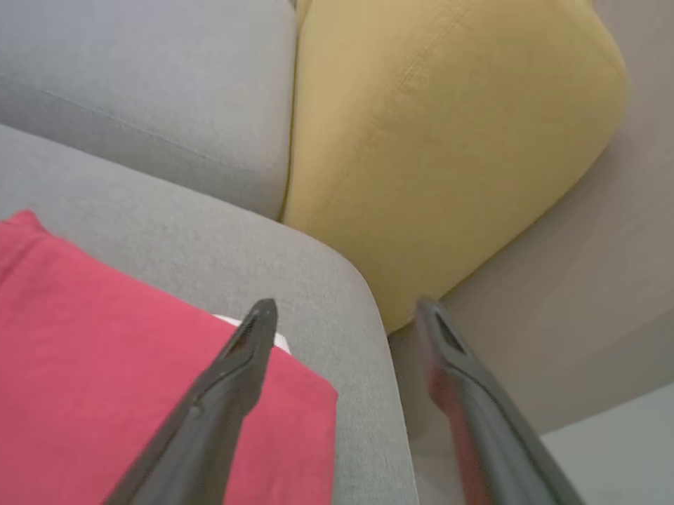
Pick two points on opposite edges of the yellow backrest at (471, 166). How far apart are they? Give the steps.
Physical size ≈ 39.2 cm
Endpoints: (289, 166), (590, 166)
Size in pixels = 590 - 289 = 301 px
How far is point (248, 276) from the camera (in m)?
0.297
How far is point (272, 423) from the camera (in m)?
0.177
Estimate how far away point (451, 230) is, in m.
0.466
